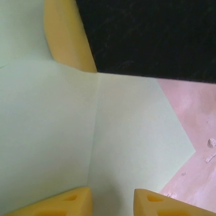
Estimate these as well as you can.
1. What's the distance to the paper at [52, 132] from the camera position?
8.7 centimeters
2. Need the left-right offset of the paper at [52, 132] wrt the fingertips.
Left: 2.6 centimeters
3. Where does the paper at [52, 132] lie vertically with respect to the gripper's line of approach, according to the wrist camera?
Up: 3.0 centimeters
